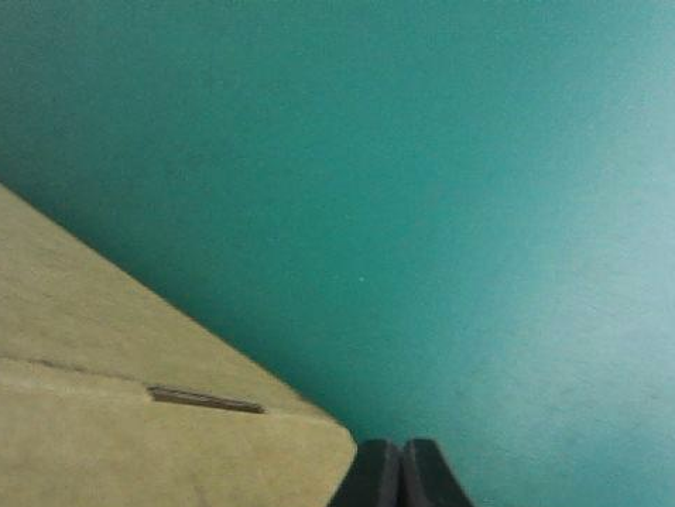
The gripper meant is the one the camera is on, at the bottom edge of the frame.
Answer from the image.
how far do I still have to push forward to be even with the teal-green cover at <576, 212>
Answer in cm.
Approximately 18.8 cm
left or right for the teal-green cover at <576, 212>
Right
